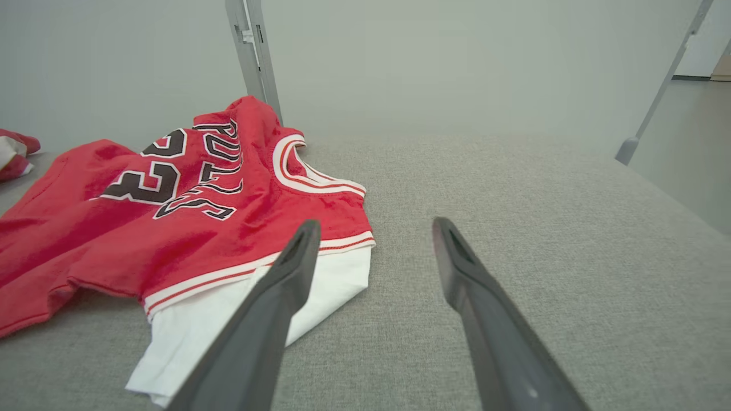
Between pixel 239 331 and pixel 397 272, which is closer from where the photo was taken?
pixel 239 331

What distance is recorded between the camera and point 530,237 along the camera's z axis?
0.243 m

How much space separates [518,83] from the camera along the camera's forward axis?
2.193ft

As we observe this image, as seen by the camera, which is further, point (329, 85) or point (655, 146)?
point (655, 146)

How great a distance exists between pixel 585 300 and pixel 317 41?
2.176 feet

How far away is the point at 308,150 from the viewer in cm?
38.4

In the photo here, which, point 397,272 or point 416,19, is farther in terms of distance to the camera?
point 416,19

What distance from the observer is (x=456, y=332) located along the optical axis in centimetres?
17.8

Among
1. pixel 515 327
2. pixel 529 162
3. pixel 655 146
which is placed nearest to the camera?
pixel 515 327

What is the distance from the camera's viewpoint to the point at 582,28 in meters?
0.597

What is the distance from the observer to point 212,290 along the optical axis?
0.627ft

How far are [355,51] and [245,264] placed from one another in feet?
1.910

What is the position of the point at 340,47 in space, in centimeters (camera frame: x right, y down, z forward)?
(-5.5, -35.4, 63.1)

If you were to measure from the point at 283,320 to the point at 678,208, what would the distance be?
41.5 centimetres

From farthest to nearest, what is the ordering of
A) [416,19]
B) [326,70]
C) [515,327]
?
[326,70] → [416,19] → [515,327]

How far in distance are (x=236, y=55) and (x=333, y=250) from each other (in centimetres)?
63.2

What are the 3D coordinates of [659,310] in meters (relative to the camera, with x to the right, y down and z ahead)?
(0.209, 0.075, 0.189)

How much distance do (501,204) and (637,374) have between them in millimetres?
161

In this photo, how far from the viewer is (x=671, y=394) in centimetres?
14.9

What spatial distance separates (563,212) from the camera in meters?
0.271

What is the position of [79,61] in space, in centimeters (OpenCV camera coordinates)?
(-69.5, -34.8, 64.8)

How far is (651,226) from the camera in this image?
25.8 centimetres

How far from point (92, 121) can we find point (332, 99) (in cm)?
66.4
